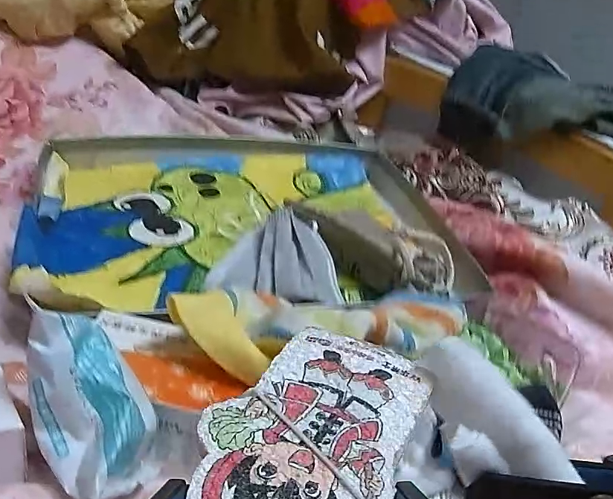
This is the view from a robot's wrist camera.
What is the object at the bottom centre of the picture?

It is a white, textured item printed with a cartoon figure dressed in red.

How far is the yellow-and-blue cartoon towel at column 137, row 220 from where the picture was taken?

18.2 inches

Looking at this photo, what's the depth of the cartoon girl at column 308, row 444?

6.0 inches

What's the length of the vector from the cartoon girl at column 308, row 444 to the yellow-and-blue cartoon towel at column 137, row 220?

13.9 inches

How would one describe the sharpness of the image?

Slightly soft and blurry

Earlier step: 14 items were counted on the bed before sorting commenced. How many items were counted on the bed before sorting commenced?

A total of 14 items were counted on the bed before sorting commenced.

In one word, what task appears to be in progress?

Tidying

